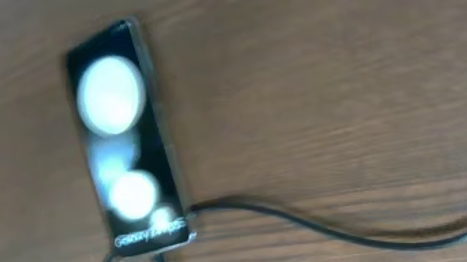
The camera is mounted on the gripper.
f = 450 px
estimated depth of the phone @ (111,73): 0.321m
